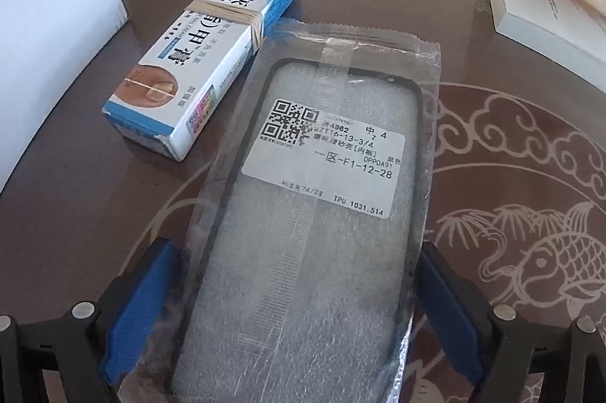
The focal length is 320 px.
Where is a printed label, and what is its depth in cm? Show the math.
Pixel: (322, 155)
Edges: (259, 134), (397, 178)
Apparent size = √((397 - 259)² + (178 - 134)²) = 145 px
Physical size ≈ 5.9 cm
Depth = focal length × physical size / apparent size = 320 × 5.9 / 145 = 13.0 cm
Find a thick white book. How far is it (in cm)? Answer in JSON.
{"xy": [542, 15], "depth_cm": 17.3}
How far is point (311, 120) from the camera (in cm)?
13.6
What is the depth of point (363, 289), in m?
0.10
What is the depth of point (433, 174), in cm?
13.3
